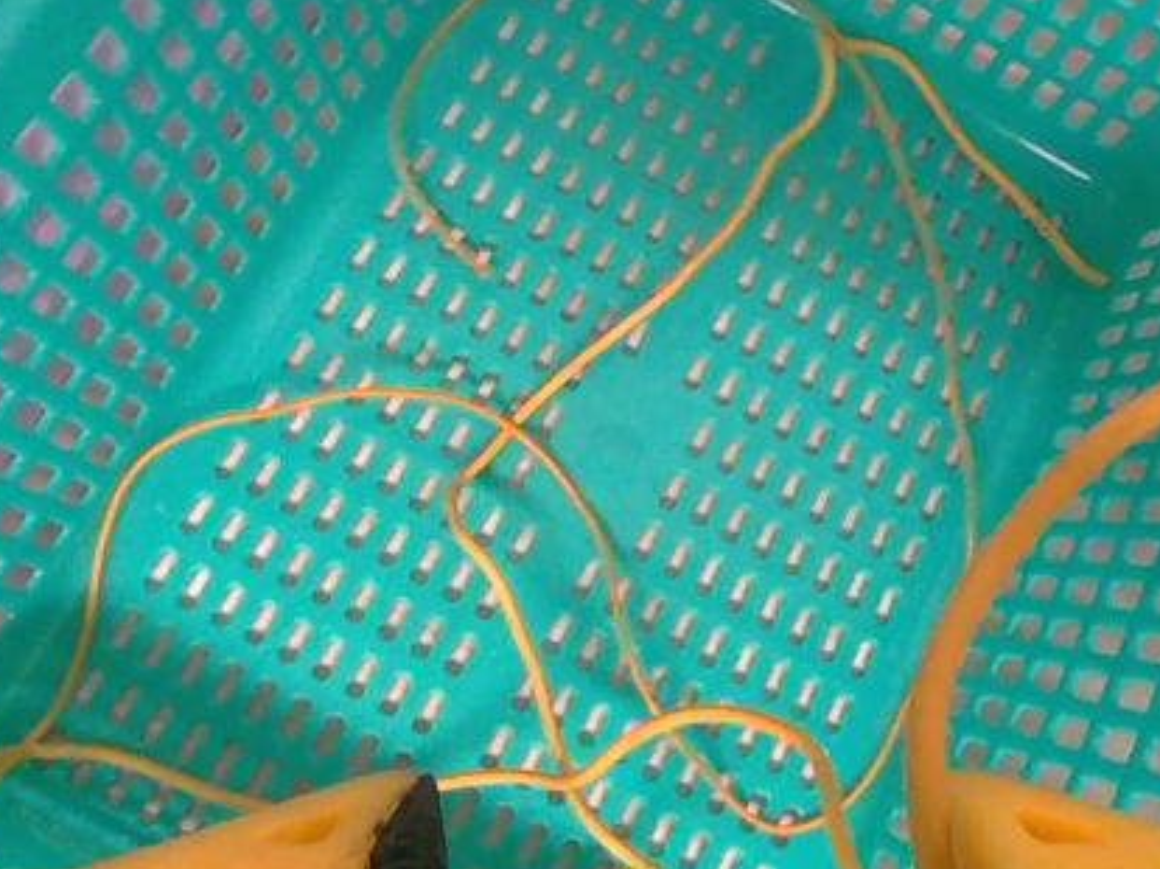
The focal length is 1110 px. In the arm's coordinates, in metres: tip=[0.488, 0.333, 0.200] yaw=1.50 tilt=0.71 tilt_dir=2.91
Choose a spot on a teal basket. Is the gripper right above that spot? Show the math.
Teal basket: pixel (105, 217)
Going straight down, the gripper lands at: (576, 737)
Error right in the image ≈ -0.096 m
Error up in the image ≈ 0.101 m
Image right, in the arm's axes = (cos(yaw), sin(yaw)) = (cos(1.50), sin(1.50)) = (0.071, 0.997)
Image up, in the arm's axes = (-sin(yaw), cos(yaw)) = (-0.997, 0.071)
Move = error right * image right + error up * image up = -0.096 * (0.071, 0.997) + 0.101 * (-0.997, 0.071) = (-0.108, -0.089) m
Target = tip + move = (0.488, 0.333) + (-0.108, -0.089) = (0.380, 0.244) m
Length of the move = sqrt((-0.108)^2 + (-0.089)^2) = 0.140 m
Lined up (within 0.02 m)? 0.140 >= 0.02, so no
